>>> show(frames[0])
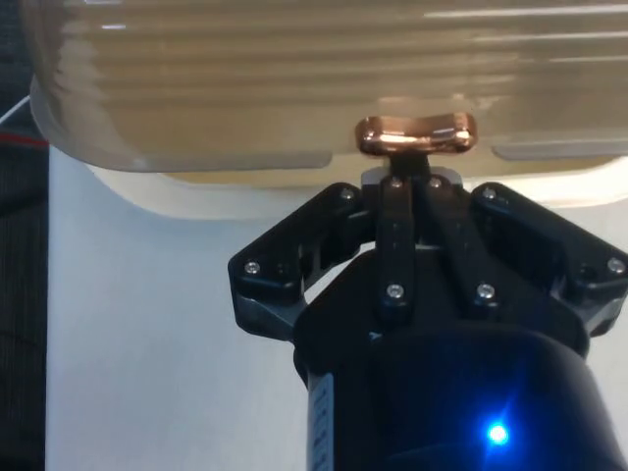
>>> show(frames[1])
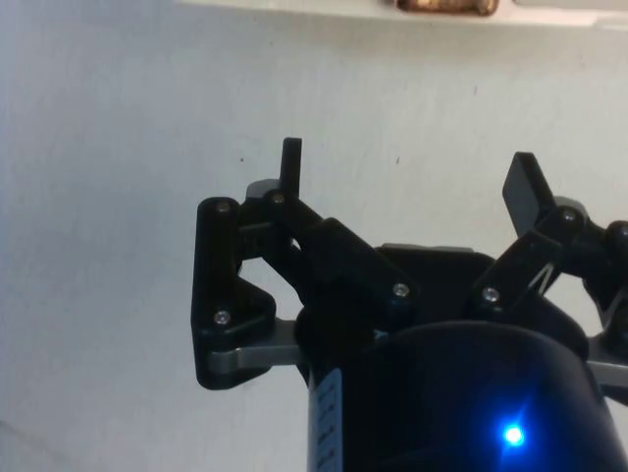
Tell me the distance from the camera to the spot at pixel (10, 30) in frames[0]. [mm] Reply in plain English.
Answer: The depth is 1208mm.
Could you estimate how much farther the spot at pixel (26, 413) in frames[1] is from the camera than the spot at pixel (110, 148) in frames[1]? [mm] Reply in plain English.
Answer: Close to 125mm.
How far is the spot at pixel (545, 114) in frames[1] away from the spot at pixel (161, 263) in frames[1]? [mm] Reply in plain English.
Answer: Just about 315mm.
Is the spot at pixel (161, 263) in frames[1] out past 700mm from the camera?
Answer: no
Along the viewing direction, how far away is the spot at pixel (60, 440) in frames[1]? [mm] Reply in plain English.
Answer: I'd estimate 581mm.
